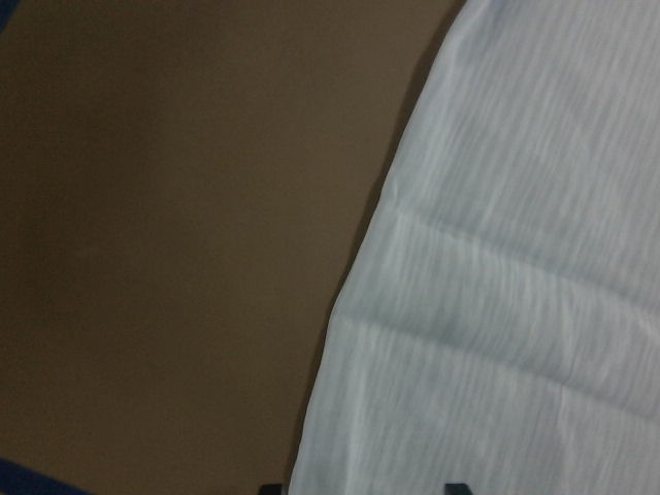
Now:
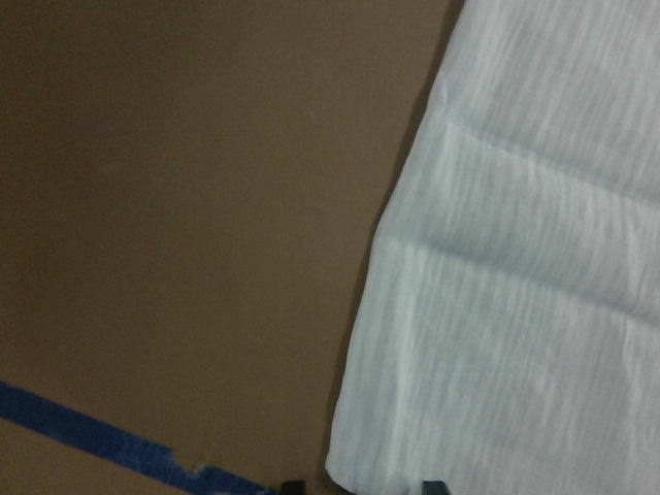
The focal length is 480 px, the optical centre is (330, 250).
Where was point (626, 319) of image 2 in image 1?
[561, 389]
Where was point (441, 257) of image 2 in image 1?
[392, 334]
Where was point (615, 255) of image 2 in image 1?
[551, 331]
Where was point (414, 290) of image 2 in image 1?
[366, 365]
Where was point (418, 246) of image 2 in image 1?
[370, 325]
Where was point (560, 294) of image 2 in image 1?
[501, 367]
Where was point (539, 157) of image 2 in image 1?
[483, 242]
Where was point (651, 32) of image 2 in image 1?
[586, 127]
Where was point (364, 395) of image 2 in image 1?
[320, 461]
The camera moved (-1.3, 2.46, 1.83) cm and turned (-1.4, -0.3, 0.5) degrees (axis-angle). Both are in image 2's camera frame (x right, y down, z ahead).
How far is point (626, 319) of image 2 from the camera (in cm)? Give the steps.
Same point in image 1: (561, 389)
Lens distortion: small
Without the rotation = (561, 389) rotated by (1.4, 0.3, -0.5) degrees = (564, 375)
Shift in x = 564 - 626 = -62 px
Pixels from centre = 564 - 330 = 234 px
Depth = (focal length · move right - pixels from centre · move ahead) / shift = (480 · (-1.3) - 234 · 1.83) / (-62) = (-624 - 428.22) / (-62) = -1052.22 / (-62) = 17.0 cm
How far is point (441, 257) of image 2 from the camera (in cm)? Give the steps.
Same point in image 1: (392, 334)
Lens distortion: small
Without the rotation = (392, 334) rotated by (1.4, 0.3, -0.5) degrees = (395, 321)
Shift in y = 321 - 257 = 64 px
Pixels from centre = 321 - 250 = 71 px
Depth = (focal length · move down - pixels from centre · move ahead) / shift = (480 · 2.46 - 71 · 1.83) / 64 = (1180.8 - 129.93) / 64 = 1050.87 / 64 = 16.4 cm
